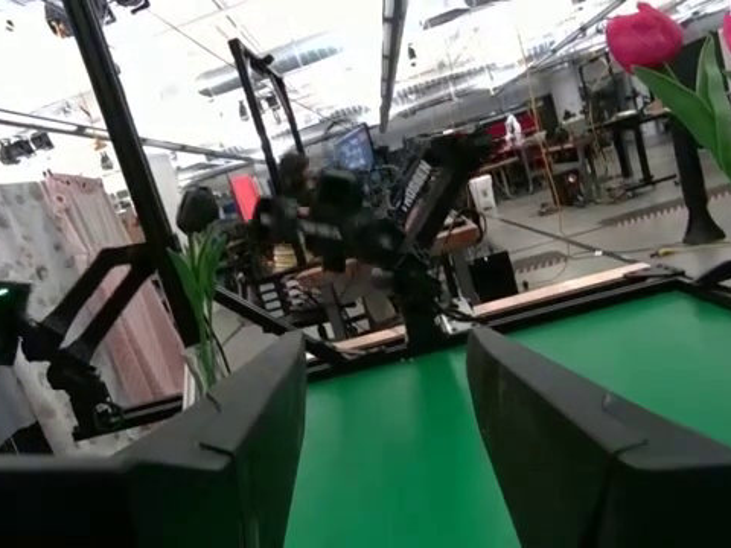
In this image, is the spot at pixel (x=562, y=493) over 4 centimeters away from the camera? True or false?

true

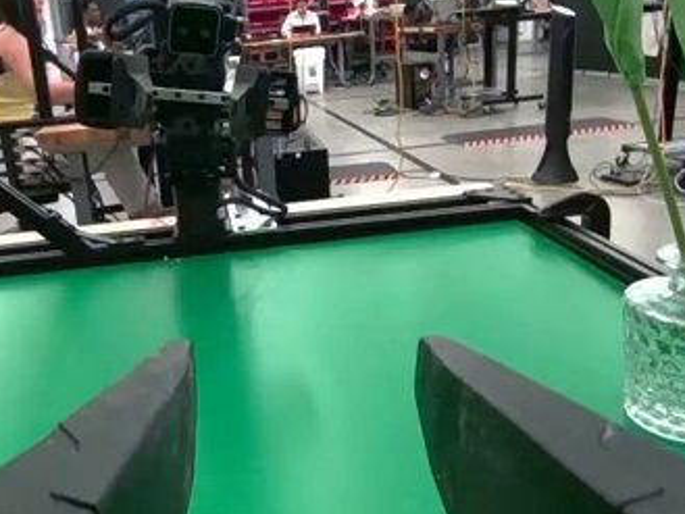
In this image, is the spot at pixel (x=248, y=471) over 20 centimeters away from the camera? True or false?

true

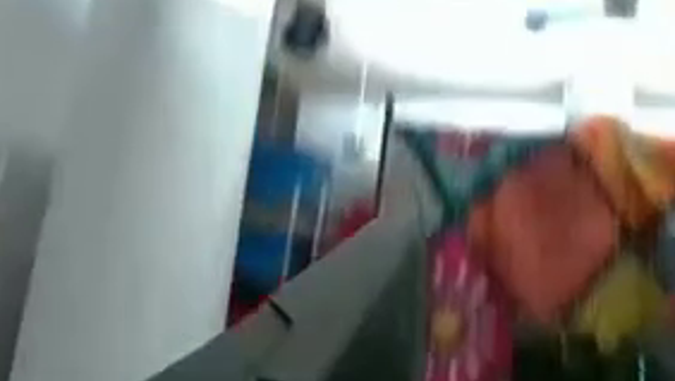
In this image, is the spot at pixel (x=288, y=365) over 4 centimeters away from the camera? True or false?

true

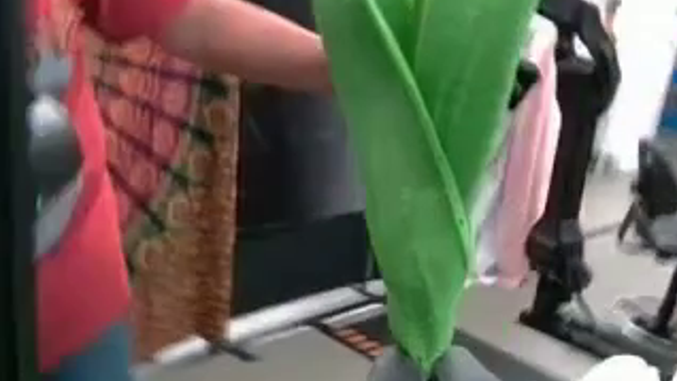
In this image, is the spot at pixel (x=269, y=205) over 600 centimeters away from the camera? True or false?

false

